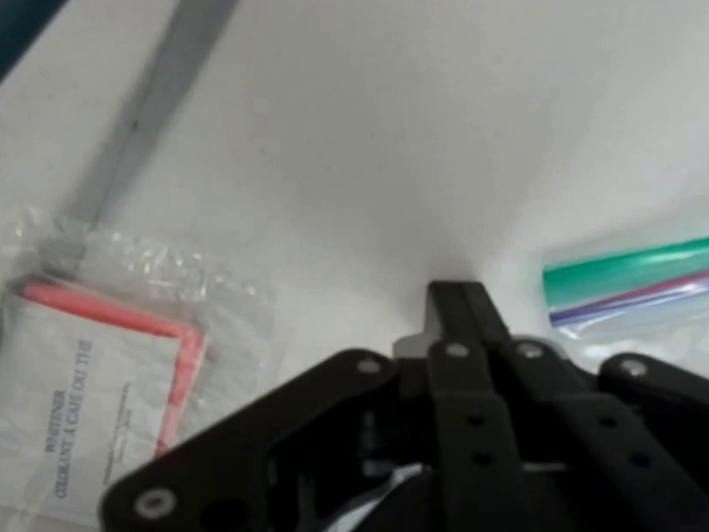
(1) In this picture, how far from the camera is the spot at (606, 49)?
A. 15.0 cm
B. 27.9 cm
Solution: A
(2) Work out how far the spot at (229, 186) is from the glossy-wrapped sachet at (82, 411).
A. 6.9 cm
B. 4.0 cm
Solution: A
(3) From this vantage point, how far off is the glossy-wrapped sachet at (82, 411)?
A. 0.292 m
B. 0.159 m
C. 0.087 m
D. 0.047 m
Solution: B
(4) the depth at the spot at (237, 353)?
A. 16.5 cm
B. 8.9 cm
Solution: A
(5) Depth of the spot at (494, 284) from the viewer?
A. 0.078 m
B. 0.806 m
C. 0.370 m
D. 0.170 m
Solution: D
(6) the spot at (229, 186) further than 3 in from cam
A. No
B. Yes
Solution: B
